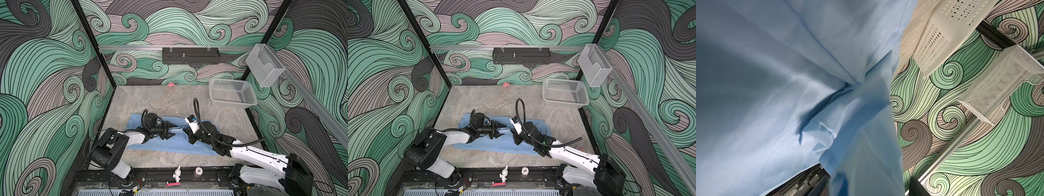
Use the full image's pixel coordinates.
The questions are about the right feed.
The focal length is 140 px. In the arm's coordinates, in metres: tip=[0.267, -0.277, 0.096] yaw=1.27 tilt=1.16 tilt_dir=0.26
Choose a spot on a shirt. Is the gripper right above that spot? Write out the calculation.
Shirt: pixel (759, 61)
Where the gripper would land: (792, 112)
Offset right in the picture ≈ 0.016 m, ignoring height (the point only appears left of the landing spot because of the viewpoint)
Offset up in the picture ≈ 0.048 m
Picture right, in the arm's axes = (cos(yaw), sin(yaw)) = (cos(1.27), sin(1.27)) = (0.296, 0.955)
Picture up, in the arm's axes = (-sin(yaw), cos(yaw)) = (-0.955, 0.296)
Move = offset right × picture right + offset up × picture up = 0.016 × (0.296, 0.955) + 0.048 × (-0.955, 0.296) = (-0.041, 0.029) m
Goal = tip + move = (0.267, -0.277) + (-0.041, 0.029) = (0.226, -0.248) m
Length of the move = √((-0.041)² + 0.029²) = 0.050 m
Lined up (within 0.02 m)? 0.050 ≥ 0.02, so no
